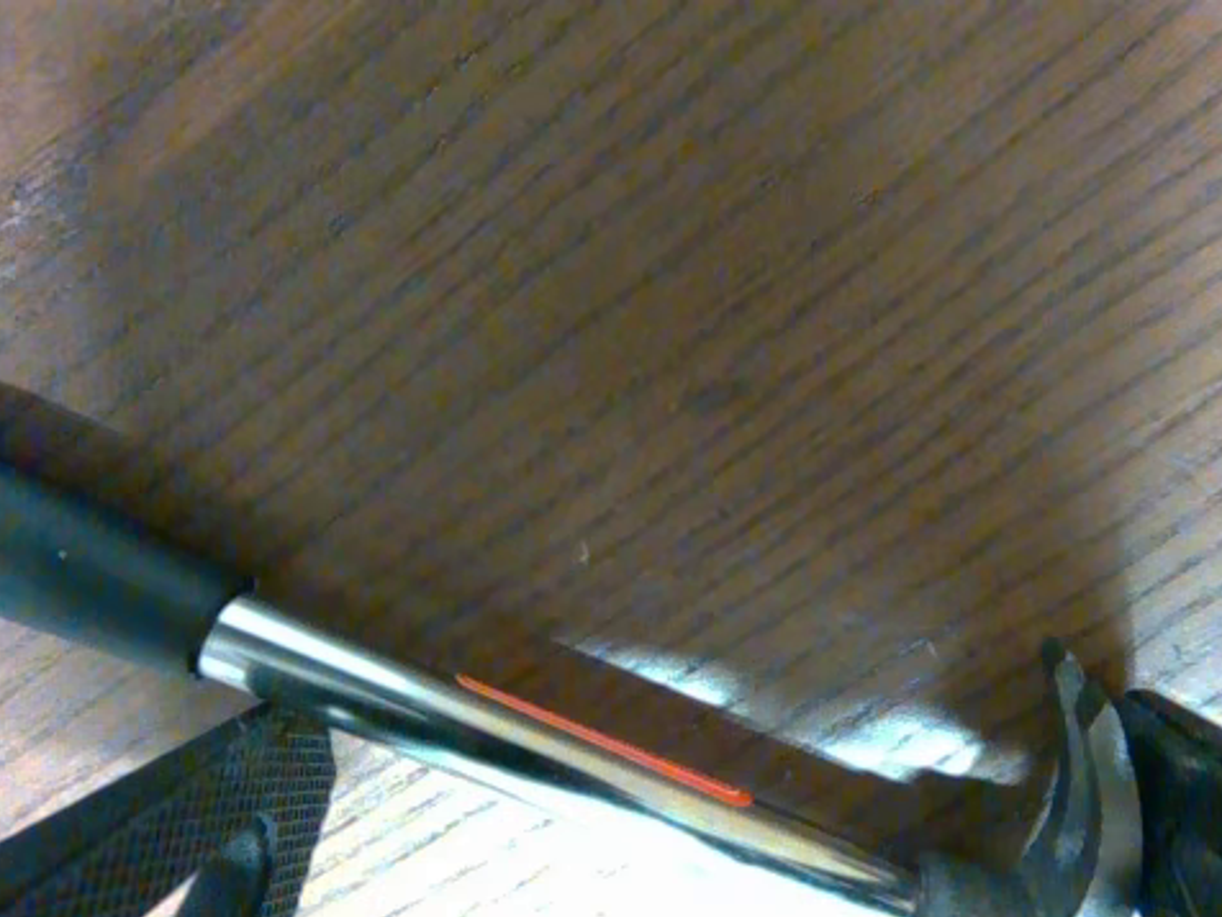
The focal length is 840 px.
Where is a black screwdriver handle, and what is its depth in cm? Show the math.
Position in the image: (8, 548)
Edges: (17, 619), (71, 497)
Size in the image = √((71 - 17)² + (619 - 497)²) = 133 px
True size ≈ 1.4 cm
Distance = focal length × true size / size in the image = 840 × 1.4 / 133 = 8.8 cm
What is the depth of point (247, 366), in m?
0.09
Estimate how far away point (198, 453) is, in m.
0.09
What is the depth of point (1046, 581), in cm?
9.2
